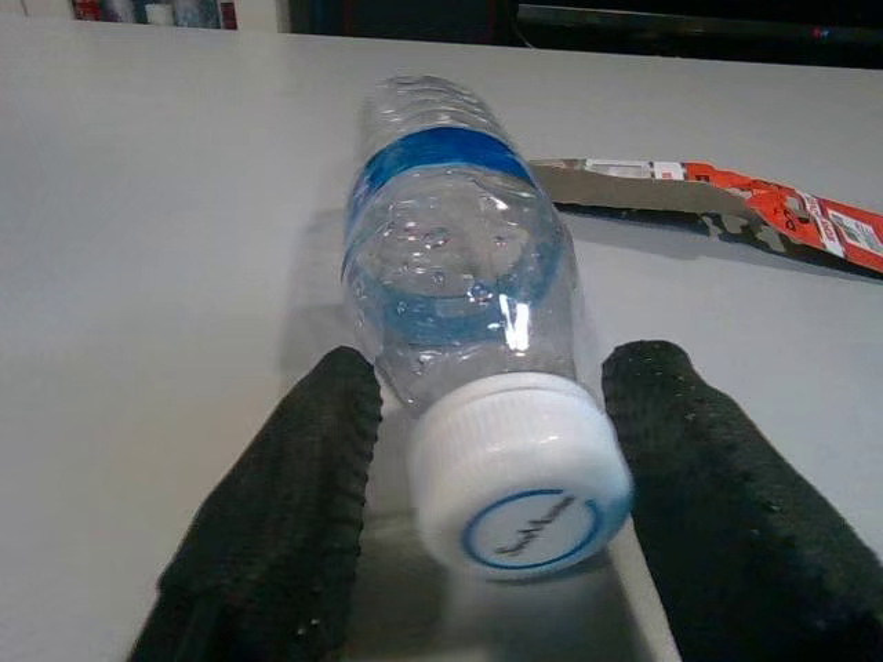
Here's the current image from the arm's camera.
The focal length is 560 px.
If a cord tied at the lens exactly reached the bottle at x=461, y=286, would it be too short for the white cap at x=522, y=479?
no
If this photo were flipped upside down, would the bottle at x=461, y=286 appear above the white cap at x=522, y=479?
no
